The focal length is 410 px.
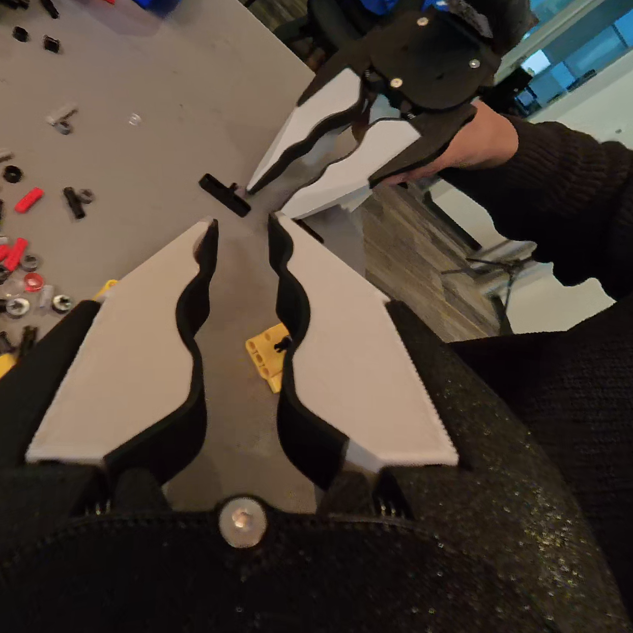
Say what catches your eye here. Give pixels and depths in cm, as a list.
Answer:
- yellow panel (265, 355): 22.4 cm
- black beam (225, 195): 25.7 cm

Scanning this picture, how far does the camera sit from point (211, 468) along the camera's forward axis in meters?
0.183

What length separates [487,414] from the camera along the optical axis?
7.9 centimetres

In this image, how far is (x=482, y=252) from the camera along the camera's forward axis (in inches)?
128.94

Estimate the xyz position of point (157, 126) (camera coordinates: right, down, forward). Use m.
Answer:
(-0.108, -0.128, 0.245)

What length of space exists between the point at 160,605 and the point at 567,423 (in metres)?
0.271

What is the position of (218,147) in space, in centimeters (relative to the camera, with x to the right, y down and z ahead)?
(-7.6, -13.0, 28.7)

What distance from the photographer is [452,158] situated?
0.311 meters

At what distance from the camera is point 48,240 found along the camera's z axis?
162 mm

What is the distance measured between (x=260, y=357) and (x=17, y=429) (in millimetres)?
165

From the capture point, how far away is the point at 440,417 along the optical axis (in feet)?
0.253

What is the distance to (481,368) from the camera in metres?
0.346

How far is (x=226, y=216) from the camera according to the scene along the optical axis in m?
0.261

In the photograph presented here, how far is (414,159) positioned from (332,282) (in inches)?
6.95
